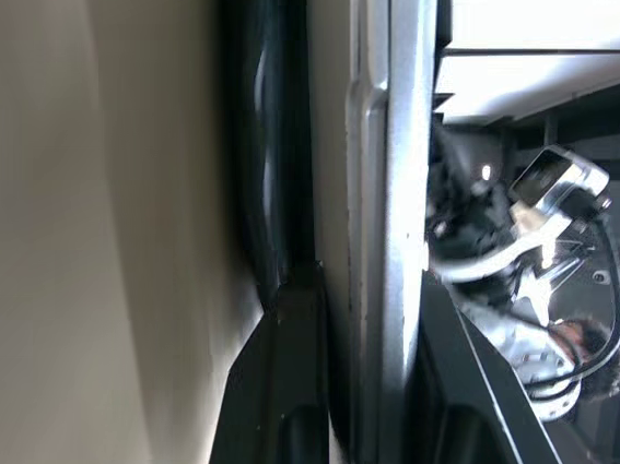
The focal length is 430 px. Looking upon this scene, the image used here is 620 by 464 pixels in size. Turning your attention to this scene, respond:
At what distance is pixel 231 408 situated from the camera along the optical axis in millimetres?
60

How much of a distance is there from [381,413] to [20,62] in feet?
0.24

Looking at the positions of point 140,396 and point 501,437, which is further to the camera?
point 140,396

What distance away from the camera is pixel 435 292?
0.07 m

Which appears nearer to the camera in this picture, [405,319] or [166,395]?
[405,319]

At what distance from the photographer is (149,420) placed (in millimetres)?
90

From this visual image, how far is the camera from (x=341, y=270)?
0.220 ft

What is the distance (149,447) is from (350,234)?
6.7 cm

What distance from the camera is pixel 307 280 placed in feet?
0.26

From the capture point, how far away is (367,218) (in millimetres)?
58

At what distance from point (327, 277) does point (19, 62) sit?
0.189 ft

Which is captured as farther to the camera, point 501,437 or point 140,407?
point 140,407

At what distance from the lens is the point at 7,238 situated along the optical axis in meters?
0.06

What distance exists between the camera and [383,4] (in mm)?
54

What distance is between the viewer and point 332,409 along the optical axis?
7.6cm

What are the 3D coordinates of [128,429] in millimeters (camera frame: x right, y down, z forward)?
(-36, 39, 85)

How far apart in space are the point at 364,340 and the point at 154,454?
60 millimetres

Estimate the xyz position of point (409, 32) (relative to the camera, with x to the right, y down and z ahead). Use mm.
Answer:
(13, -26, 55)

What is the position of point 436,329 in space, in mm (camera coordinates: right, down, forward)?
(20, 15, 67)
